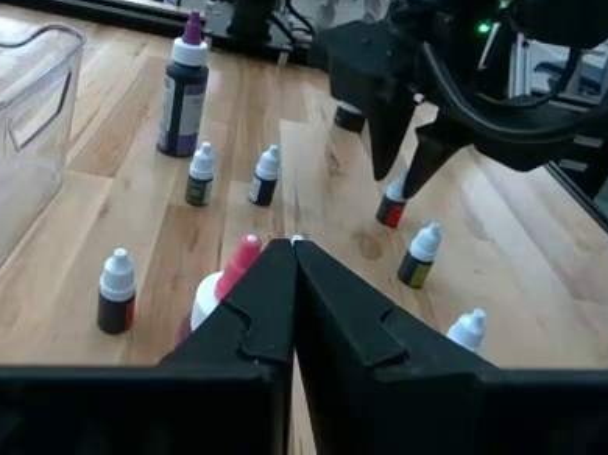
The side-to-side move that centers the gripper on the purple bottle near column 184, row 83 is 6.5cm left.
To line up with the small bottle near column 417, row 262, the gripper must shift right.
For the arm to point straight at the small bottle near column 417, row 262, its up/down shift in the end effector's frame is 11.1cm down.
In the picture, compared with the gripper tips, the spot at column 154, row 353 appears lower.
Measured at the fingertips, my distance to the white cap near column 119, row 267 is 15.9cm.
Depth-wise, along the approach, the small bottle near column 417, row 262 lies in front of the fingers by 20.1cm.
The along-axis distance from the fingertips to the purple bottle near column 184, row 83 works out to 30.3cm.
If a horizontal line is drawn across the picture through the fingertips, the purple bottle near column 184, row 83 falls above it.
